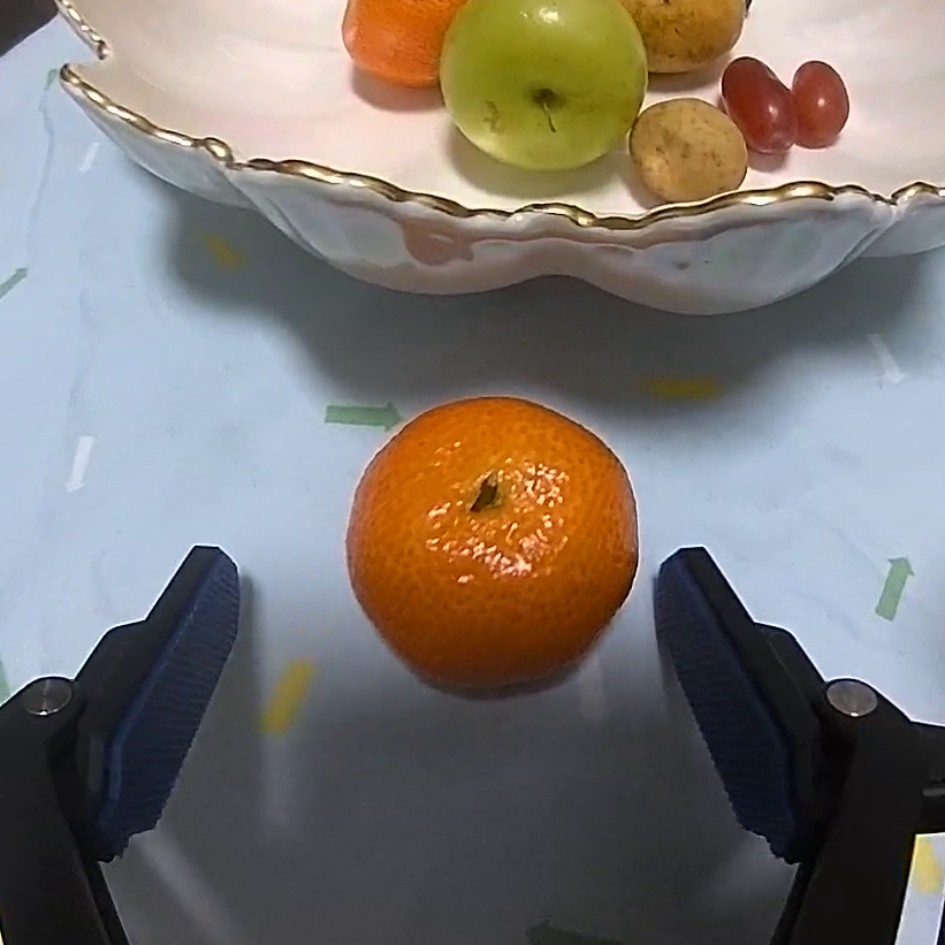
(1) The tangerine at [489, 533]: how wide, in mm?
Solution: Maybe 45 millimeters.
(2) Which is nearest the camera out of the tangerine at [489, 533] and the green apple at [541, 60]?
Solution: the tangerine
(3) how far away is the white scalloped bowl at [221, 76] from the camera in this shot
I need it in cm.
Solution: Roughly 17.7 centimeters.
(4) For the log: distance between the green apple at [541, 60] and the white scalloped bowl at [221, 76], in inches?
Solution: It comes to 3.6 inches.
